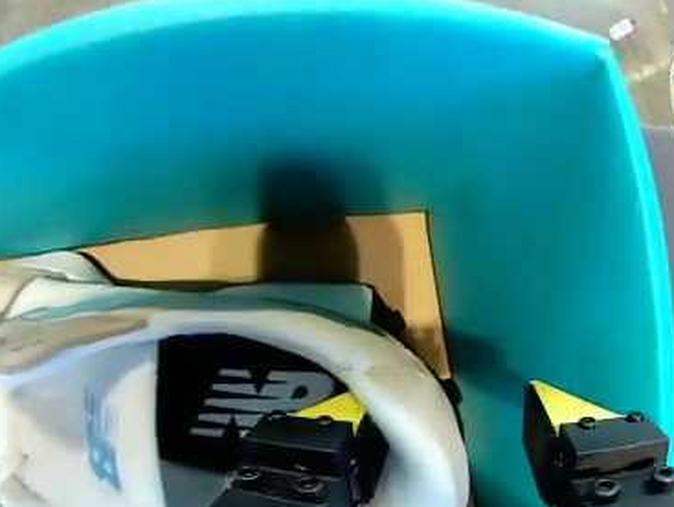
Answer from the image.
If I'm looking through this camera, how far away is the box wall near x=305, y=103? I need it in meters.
Around 0.088 meters
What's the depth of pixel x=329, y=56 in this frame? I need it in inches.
Around 2.8 inches
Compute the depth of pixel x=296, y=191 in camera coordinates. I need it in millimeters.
Around 149 millimeters
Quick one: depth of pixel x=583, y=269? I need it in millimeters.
Around 90 millimeters
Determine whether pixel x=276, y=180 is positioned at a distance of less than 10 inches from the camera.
Yes
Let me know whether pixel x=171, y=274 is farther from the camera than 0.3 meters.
No
